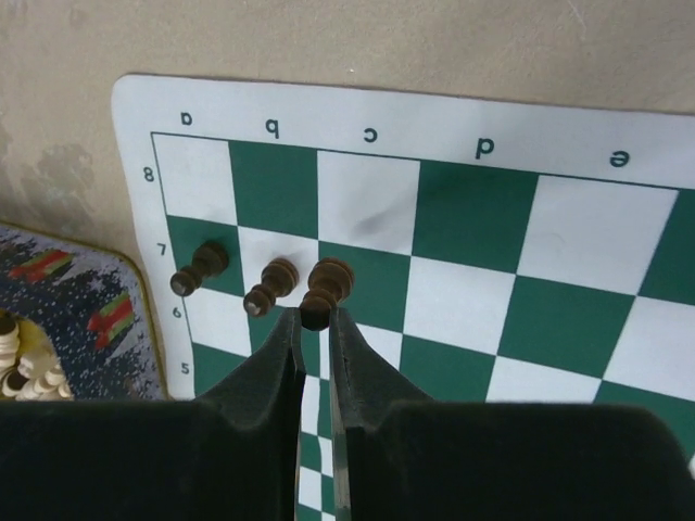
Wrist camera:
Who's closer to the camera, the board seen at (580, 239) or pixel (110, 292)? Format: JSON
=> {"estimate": "board seen at (580, 239)"}
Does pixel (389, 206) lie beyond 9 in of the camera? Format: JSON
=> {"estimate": false}
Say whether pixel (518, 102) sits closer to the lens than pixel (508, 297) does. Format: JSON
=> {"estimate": true}
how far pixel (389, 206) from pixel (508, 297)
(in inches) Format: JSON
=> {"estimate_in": 2.1}
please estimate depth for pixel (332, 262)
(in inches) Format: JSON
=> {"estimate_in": 6.4}
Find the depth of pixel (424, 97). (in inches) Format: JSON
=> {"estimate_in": 5.9}
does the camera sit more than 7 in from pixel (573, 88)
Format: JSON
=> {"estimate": false}
